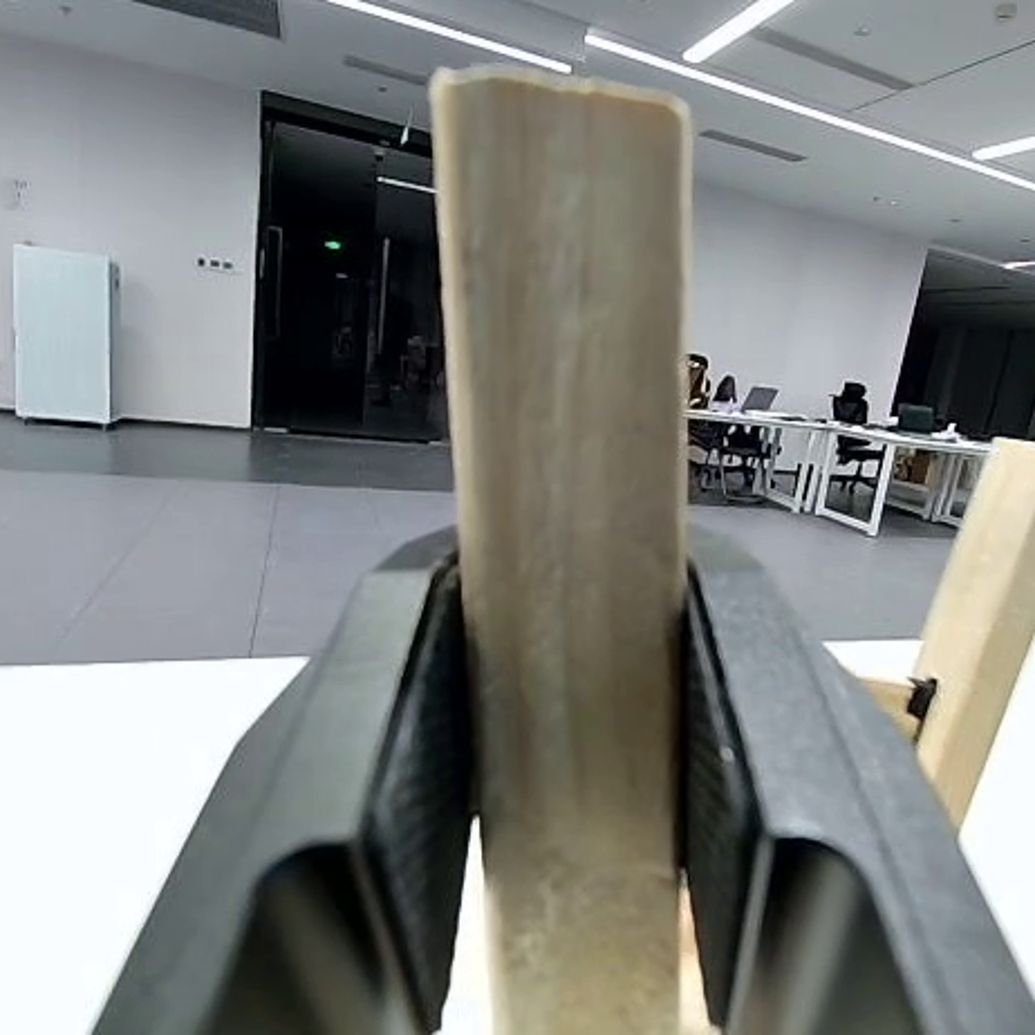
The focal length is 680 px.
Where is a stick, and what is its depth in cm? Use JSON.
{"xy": [565, 173], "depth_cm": 6.4}
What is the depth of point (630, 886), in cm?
8.0
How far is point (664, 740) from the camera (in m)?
0.074
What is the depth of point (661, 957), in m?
0.082
